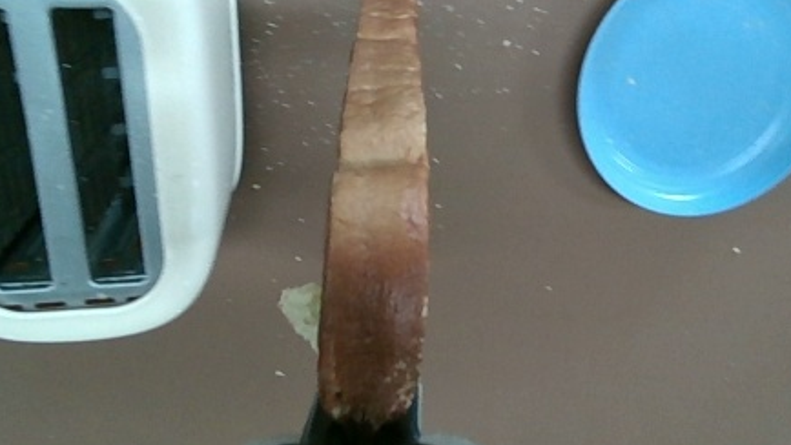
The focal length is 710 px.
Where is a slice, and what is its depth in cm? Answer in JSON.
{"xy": [378, 212], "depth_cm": 12.3}
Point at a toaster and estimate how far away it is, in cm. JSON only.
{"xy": [51, 84], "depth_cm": 29.4}
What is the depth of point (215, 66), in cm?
34.3
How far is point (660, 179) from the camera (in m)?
0.527
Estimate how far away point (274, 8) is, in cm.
45.3
